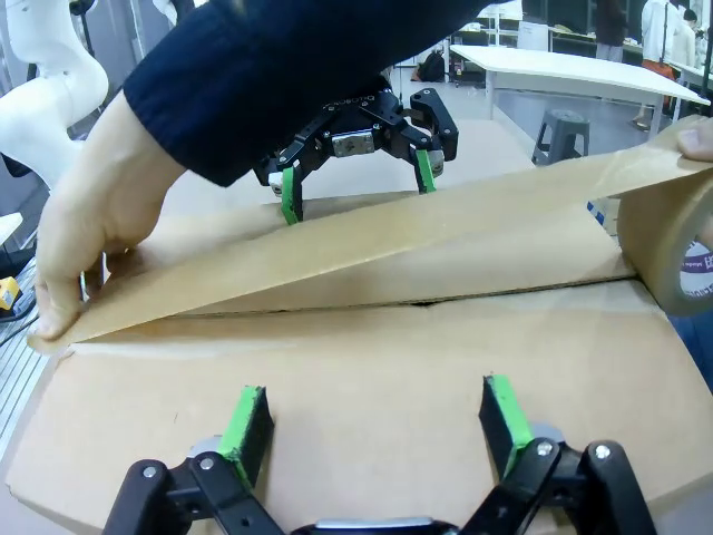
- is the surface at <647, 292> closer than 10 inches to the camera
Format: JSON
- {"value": true}
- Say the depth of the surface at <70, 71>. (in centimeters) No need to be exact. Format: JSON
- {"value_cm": 49}
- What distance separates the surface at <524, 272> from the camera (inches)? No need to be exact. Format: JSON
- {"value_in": 8}
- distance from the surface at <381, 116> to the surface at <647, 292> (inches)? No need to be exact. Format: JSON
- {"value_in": 9}
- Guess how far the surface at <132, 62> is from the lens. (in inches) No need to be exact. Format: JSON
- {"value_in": 154}
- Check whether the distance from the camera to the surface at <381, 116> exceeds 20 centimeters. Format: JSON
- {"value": true}
